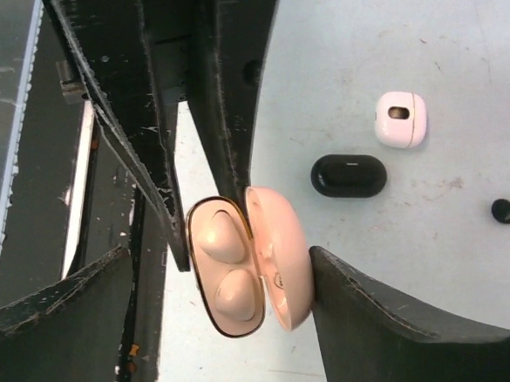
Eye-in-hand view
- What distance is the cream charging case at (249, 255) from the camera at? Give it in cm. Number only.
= 13.8
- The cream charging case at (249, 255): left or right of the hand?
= right
